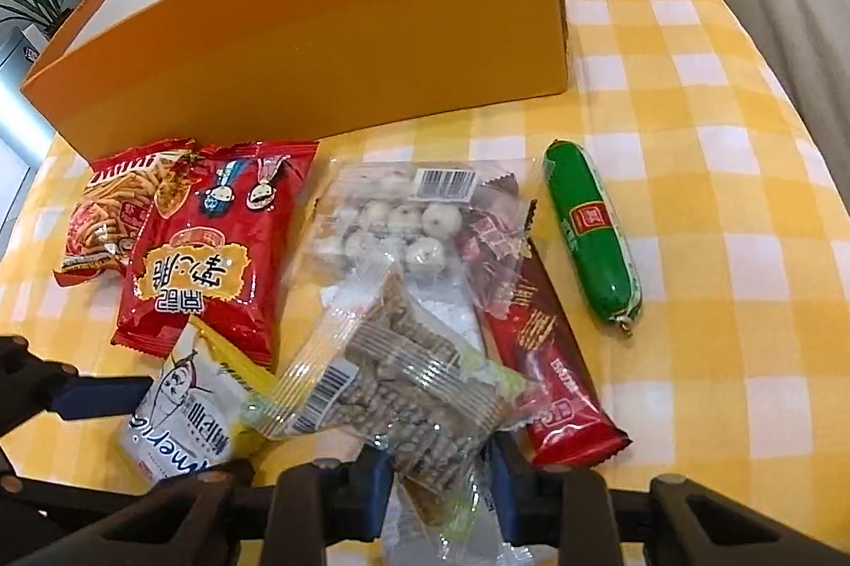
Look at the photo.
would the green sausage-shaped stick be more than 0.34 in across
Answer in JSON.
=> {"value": true}
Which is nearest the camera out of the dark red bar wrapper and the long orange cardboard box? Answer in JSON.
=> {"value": "dark red bar wrapper"}
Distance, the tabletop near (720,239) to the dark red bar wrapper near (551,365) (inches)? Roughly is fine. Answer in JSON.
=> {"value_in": 4}
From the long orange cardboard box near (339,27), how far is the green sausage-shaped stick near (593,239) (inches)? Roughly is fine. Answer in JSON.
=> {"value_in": 6}
